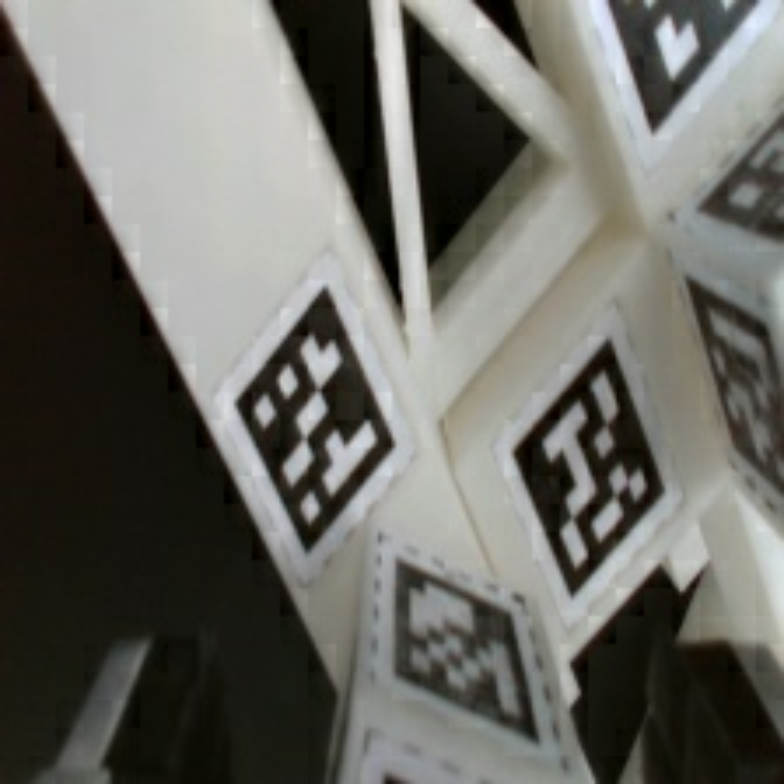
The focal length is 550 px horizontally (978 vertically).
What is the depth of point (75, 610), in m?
0.195
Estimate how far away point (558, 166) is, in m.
0.101
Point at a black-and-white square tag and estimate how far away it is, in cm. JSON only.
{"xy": [313, 418], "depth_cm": 9.7}
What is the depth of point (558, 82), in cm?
10.3
